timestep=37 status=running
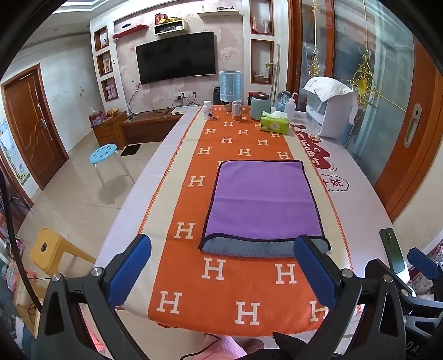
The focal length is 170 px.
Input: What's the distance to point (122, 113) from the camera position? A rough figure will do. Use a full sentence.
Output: The scene depth at point (122, 113) is 210 centimetres.
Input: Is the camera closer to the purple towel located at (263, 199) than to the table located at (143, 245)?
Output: No
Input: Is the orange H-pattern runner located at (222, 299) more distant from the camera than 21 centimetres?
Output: Yes
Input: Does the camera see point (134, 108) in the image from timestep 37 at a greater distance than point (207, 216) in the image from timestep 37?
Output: Yes
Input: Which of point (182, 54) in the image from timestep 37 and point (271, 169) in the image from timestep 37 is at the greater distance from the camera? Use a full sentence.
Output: Out of point (182, 54) in the image from timestep 37 and point (271, 169) in the image from timestep 37, the one further from the camera is point (182, 54) in the image from timestep 37.
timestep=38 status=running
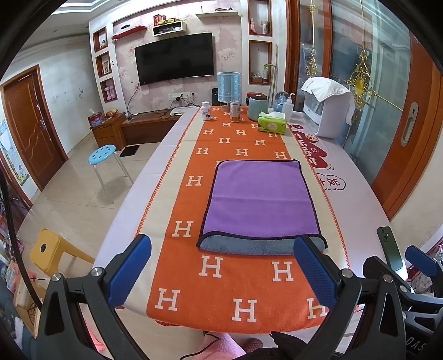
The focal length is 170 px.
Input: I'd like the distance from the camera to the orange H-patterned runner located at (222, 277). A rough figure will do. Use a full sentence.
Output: Seen from the camera, the orange H-patterned runner located at (222, 277) lies at a depth of 31 centimetres.
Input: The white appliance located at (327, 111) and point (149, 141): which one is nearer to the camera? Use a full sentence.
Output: Comparing how far the white appliance located at (327, 111) and point (149, 141) are from the camera, the nearer is the white appliance located at (327, 111).
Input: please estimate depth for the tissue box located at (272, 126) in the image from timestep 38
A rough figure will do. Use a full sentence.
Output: The range from the camera to the tissue box located at (272, 126) in the image from timestep 38 is 73 centimetres.
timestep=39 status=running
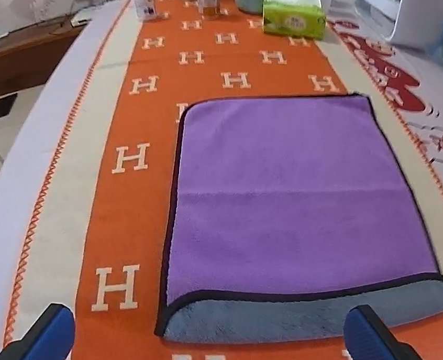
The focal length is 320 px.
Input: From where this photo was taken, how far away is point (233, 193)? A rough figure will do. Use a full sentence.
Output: Point (233, 193) sits 35 centimetres from the camera.
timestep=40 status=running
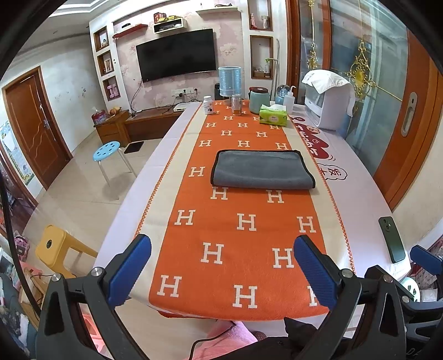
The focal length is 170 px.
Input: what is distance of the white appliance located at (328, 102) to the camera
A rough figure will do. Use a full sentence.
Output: The depth of the white appliance located at (328, 102) is 61 centimetres.
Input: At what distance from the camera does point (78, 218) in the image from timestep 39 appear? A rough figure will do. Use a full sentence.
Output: The image puts point (78, 218) in the image from timestep 39 at a depth of 34 centimetres.
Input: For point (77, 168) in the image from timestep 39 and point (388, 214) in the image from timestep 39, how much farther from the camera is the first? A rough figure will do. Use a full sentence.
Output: The range offset of point (77, 168) in the image from timestep 39 beyond point (388, 214) in the image from timestep 39 is 6 centimetres.
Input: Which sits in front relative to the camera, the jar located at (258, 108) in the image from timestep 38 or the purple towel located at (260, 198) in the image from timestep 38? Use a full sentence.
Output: Comparing the jar located at (258, 108) in the image from timestep 38 and the purple towel located at (260, 198) in the image from timestep 38, the smaller distance from the camera belongs to the purple towel.
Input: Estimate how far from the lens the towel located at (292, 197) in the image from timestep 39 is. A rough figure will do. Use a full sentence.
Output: The camera is separated from the towel located at (292, 197) in the image from timestep 39 by 35 centimetres.
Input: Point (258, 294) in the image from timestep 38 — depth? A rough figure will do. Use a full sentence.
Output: Along the camera's viewing axis, point (258, 294) in the image from timestep 38 is 28 centimetres out.
